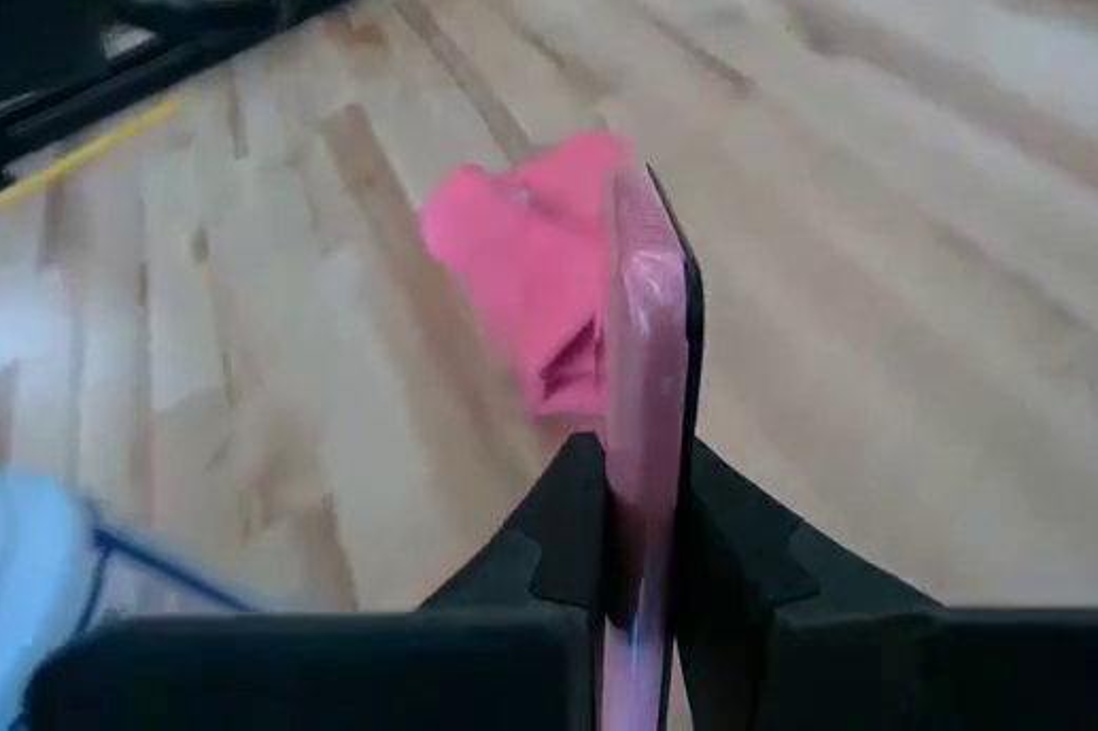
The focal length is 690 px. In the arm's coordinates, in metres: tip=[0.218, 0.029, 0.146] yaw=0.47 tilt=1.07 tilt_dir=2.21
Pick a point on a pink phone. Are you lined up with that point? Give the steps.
Pink phone: at (644, 349)
Where the gripper would land if lowered straight down: (736, 695)
Offset right in the image ≈ 0.009 m (measured in the arm's xy plane; from this camera angle, the point appears left of the landing spot)
Offset up in the image ≈ -0.010 m (measured in the arm's xy plane; from this camera angle, the point appears above the landing spot)
Image right, in the arm's axes = (cos(yaw), sin(yaw)) = (cos(0.47), sin(0.47)) = (0.892, 0.453)
Image up, in the arm's axes = (-sin(yaw), cos(yaw)) = (-0.453, 0.892)
Move = offset right * image right + offset up * image up = 0.009 * (0.892, 0.453) + (-0.010) * (-0.453, 0.892) = (0.013, -0.005) m
Goal = tip + move = (0.218, 0.029) + (0.013, -0.005) = (0.231, 0.024) m
Length of the move = sqrt(0.013^2 + (-0.005)^2) = 0.014 m
Lined up (within 0.02 m)? 0.014 < 0.02, so yes
